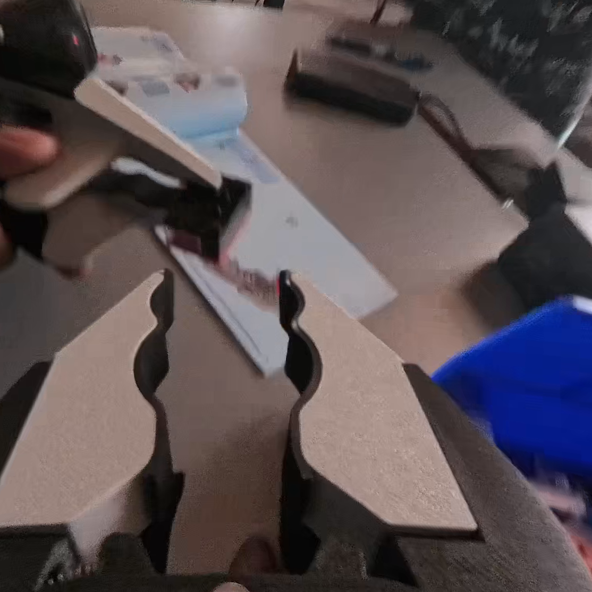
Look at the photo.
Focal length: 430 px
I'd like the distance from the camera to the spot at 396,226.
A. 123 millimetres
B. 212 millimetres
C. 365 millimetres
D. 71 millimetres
C
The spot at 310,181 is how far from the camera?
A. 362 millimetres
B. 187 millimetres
A
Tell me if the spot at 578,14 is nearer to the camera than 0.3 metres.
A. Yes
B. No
B
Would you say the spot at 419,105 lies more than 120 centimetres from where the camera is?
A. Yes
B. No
B
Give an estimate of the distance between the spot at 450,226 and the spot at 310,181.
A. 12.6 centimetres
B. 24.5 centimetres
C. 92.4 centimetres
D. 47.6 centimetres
A
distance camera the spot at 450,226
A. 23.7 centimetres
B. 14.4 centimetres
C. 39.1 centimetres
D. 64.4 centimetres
C
